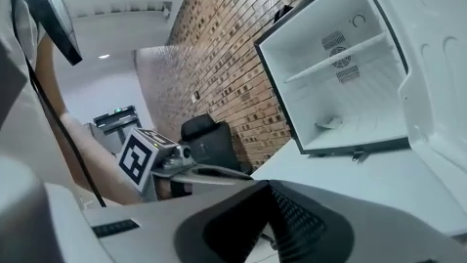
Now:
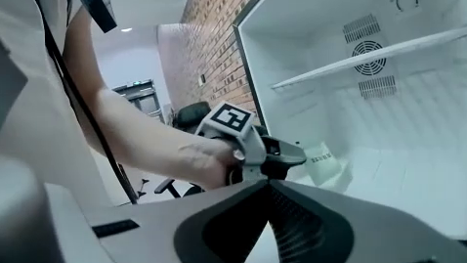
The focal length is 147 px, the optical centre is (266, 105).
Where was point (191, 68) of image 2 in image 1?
[181, 88]
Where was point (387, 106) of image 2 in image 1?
[357, 84]
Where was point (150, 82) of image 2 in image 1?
[132, 108]
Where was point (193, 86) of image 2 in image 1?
[185, 104]
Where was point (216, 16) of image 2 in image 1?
[209, 36]
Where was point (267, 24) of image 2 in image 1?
[277, 43]
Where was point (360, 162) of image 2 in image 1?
[348, 125]
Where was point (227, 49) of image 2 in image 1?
[223, 64]
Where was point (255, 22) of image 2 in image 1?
[271, 42]
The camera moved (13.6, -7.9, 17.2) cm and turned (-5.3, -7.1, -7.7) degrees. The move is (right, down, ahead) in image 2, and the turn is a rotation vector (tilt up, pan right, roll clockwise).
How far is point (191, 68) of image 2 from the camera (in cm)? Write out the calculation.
In image 1: (181, 88)
Lens distortion: too large to triangulate
Estimated depth ≈ 202.2 cm
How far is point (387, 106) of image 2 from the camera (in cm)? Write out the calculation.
In image 1: (357, 84)
Lens distortion: too large to triangulate
Estimated depth ≈ 31.3 cm
